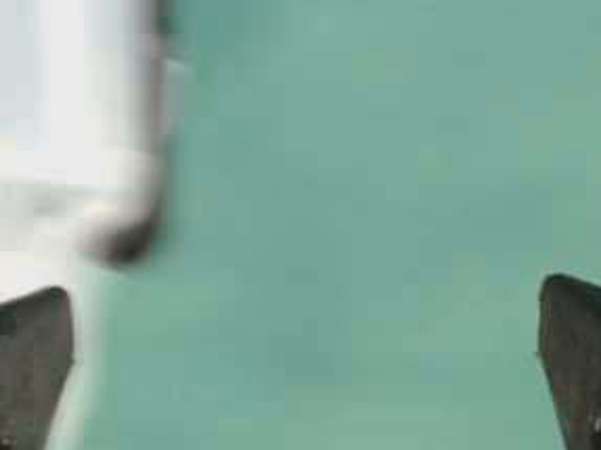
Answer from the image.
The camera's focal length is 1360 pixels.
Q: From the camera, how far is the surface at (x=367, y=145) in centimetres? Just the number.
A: 37.4
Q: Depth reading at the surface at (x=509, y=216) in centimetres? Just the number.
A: 37.8
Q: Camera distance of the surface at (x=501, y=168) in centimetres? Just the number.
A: 37.3
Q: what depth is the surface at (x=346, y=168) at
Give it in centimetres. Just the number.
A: 37.6
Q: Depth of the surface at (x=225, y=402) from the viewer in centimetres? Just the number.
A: 40.6
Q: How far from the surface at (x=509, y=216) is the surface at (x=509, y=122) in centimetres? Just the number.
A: 2.7
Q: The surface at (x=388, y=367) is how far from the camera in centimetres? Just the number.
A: 39.7
